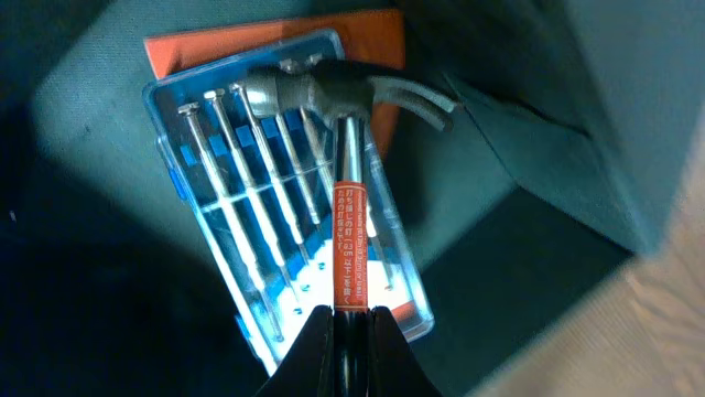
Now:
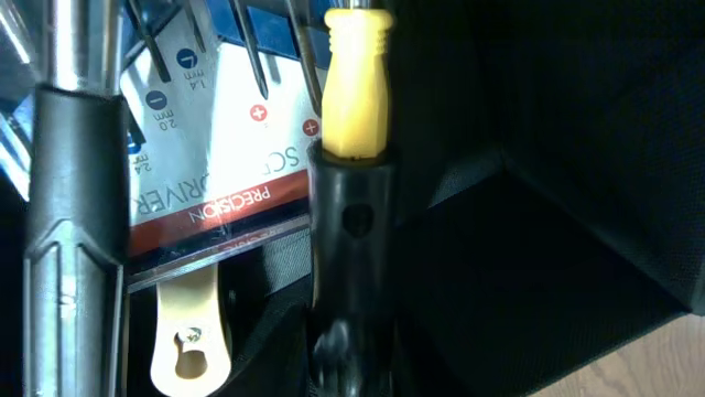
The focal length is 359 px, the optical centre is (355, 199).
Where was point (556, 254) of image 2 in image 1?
[561, 240]
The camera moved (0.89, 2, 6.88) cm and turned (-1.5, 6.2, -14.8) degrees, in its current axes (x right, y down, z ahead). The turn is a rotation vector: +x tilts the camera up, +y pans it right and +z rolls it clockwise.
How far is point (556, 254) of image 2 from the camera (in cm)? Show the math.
Same point in image 1: (561, 240)
Lens distortion: small
Without the rotation = (561, 240) rotated by (1.5, -6.2, 14.8) degrees = (497, 272)
Disparity in x = 497 - 556 = -59 px
Pixels from centre = 497 - 355 = 142 px
Depth = (focal length * move right - pixels from centre * move ahead) / disparity = (359 * 0.89 - 142 * 6.88) / (-59) = (319.51 - 976.96) / (-59) = -657.45 / (-59) = 11.1 cm
